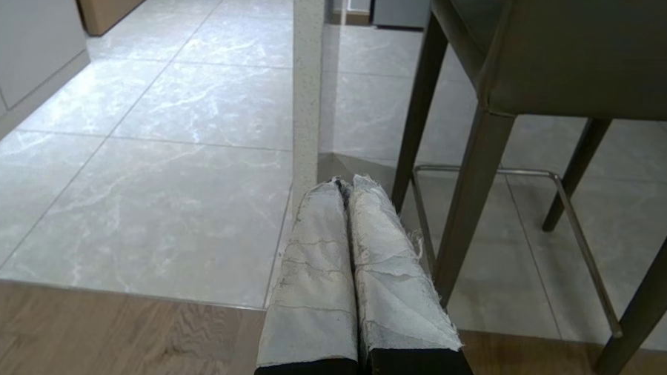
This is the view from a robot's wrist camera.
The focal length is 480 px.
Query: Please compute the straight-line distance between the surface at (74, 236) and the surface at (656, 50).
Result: My estimate is 1113 millimetres.
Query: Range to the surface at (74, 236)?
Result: Maybe 1077 millimetres.
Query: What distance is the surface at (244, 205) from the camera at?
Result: The camera is 1219 millimetres from the surface at (244, 205).
